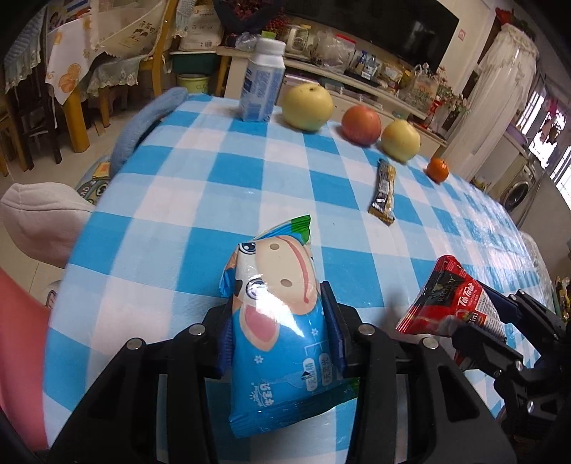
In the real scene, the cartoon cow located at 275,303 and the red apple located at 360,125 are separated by 33.9 cm, point to point.
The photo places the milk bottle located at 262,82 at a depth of 25.3 cm.
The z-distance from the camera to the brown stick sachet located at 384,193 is 24.6 cm.
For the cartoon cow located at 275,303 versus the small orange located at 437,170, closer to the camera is the cartoon cow.
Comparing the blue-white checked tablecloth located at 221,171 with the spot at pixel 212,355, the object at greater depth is the blue-white checked tablecloth located at 221,171.
